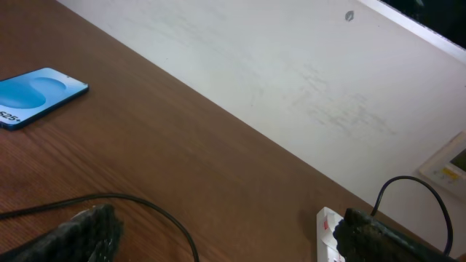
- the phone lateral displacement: left: 28cm
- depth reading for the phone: 34cm
